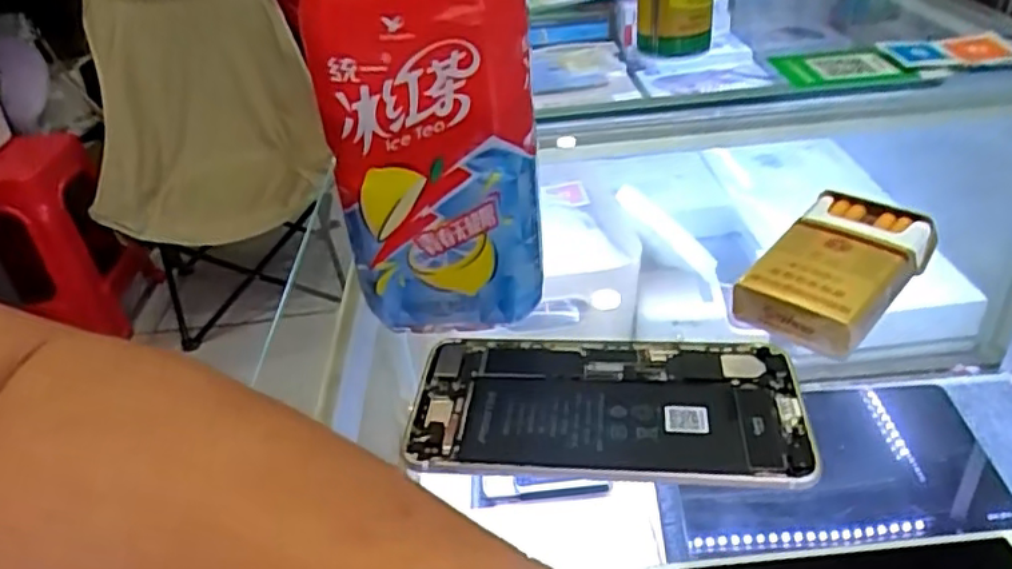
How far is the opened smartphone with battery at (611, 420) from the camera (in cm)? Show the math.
Edge pixels: (413, 409), (809, 422)
True span ≈ 16.3 cm
Span in the image = √((809 − 413)² + (422 − 409)²) = 396 px
Focal length ≈ 750 px
Distance = focal length × true span / span in the image = 750 × 16.3 / 396 = 30.9 cm
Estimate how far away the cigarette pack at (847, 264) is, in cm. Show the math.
Edge pixels: (732, 312), (934, 224)
True span ≈ 10.3 cm
Span in the image = √((934 − 732)² + (312 − 224)²) = 220 px
Distance = focal length × true span / span in the image = 750 × 10.3 / 220 = 35.1 cm
